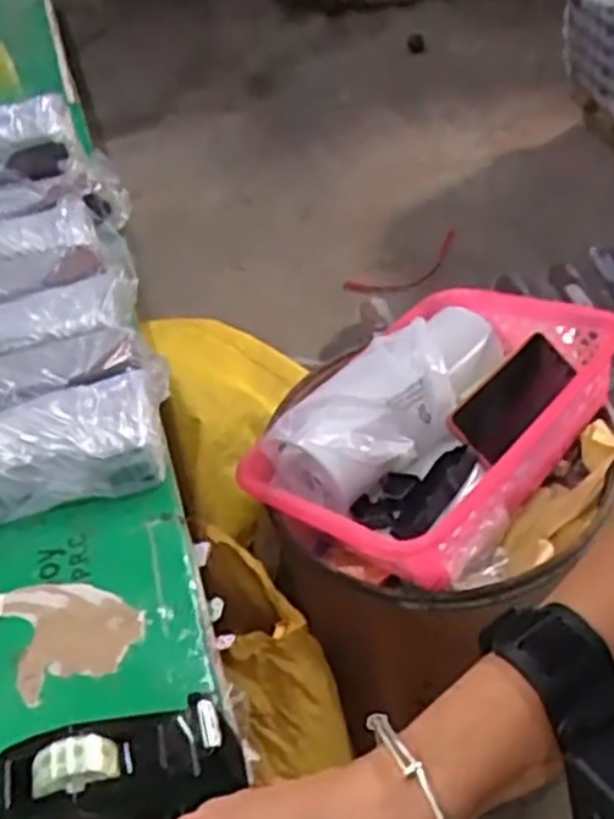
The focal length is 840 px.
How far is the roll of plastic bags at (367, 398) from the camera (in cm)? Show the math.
Edges: (292, 492), (492, 327)
True size ≈ 26.8 cm
Size in pixels = √((492 − 292)² + (492 − 327)²) = 259 px
Depth = focal length × true size / size in pixels = 840 × 26.8 / 259 = 86.9 cm
